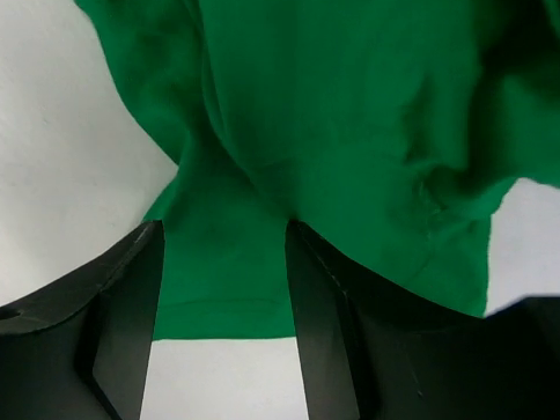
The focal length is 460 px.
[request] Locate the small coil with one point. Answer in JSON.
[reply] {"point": null}
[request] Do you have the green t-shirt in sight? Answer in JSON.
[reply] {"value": true}
